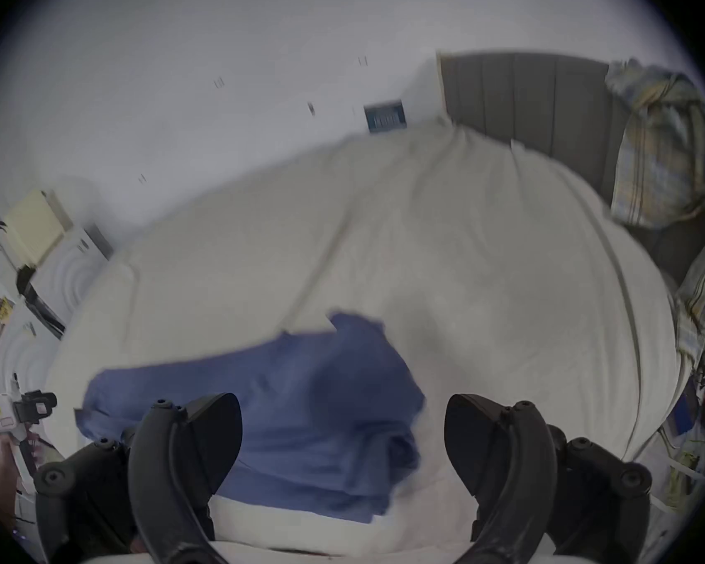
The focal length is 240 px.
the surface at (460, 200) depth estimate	0.388 metres
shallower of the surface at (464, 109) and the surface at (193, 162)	the surface at (464, 109)
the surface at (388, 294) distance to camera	0.296 metres
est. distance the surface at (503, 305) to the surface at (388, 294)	0.145 metres
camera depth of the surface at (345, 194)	0.512 metres
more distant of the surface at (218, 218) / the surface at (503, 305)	the surface at (218, 218)
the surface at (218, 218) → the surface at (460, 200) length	0.682 metres
